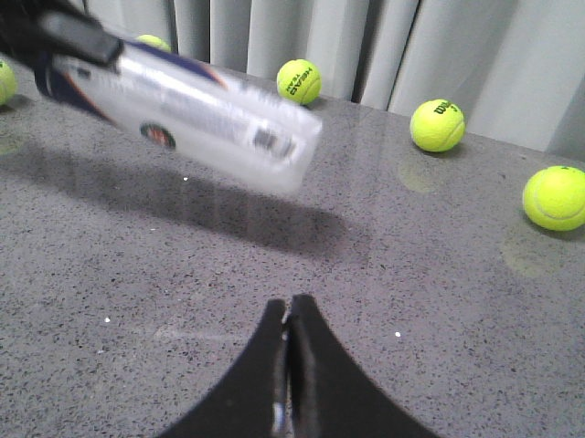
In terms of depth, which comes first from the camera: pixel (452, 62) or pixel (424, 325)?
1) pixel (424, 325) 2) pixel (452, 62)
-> 1)
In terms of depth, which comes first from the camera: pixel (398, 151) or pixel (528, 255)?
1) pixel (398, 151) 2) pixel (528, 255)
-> 2)
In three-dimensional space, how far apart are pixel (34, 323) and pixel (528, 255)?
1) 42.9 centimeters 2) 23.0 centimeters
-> 1)
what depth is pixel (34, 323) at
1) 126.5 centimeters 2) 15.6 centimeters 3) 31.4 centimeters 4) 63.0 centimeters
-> 3)
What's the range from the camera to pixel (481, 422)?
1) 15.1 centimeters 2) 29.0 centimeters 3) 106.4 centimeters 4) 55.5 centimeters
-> 2)
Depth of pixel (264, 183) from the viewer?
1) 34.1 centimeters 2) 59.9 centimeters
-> 1)
